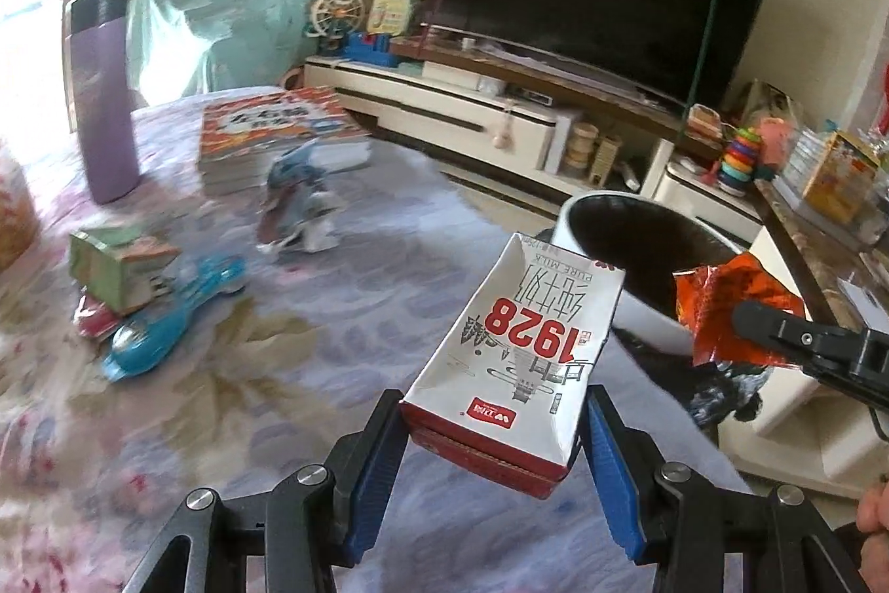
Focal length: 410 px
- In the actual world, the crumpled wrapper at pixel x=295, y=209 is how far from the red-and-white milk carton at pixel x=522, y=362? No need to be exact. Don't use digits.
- Twenty centimetres
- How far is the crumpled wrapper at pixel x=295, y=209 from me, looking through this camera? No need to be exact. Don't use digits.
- Twenty-four centimetres
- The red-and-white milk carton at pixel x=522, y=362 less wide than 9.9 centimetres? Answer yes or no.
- Yes
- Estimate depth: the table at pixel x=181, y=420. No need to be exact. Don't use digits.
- Fourteen centimetres
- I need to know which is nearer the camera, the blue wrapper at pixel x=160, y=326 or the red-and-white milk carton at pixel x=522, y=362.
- The red-and-white milk carton
